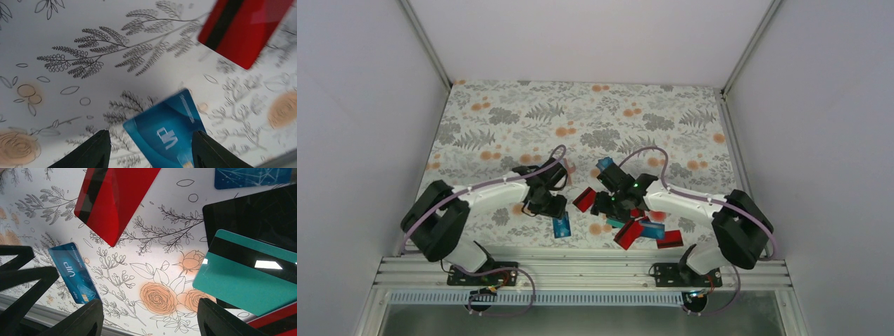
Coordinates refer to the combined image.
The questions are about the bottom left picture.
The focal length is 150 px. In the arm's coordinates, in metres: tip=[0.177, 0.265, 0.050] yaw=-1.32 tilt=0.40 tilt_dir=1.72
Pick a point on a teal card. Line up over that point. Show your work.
Teal card: pixel (248, 283)
Going straight down, the gripper lands at: (171, 273)
Gap right in the image ≈ 0.057 m
Gap up in the image ≈ 0.004 m
Image right, in the arm's axes = (cos(yaw), sin(yaw)) = (cos(-1.32), sin(-1.32)) = (0.248, -0.969)
Image up, in the arm's axes = (-sin(yaw), cos(yaw)) = (0.969, 0.248)
Move = gap right × image right + gap up × image up = 0.057 × (0.248, -0.969) + 0.004 × (0.969, 0.248) = (0.018, -0.054) m
Goal = tip + move = (0.177, 0.265) + (0.018, -0.054) = (0.195, 0.211) m
Length of the move = √(0.018² + (-0.054)²) = 0.057 m
Lined up already (within 0.02 m)? 0.057 ≥ 0.02, so no
